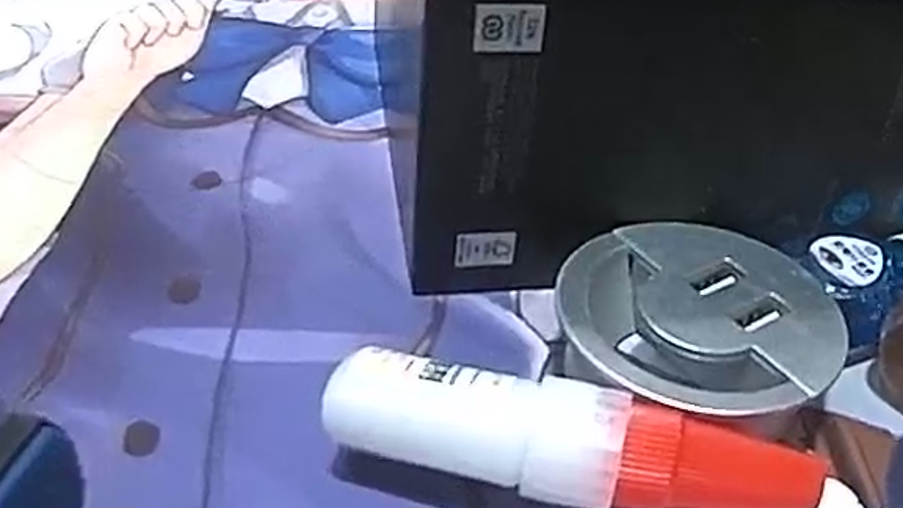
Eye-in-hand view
* **the red-capped glue tube measured width (inches):** 0.8
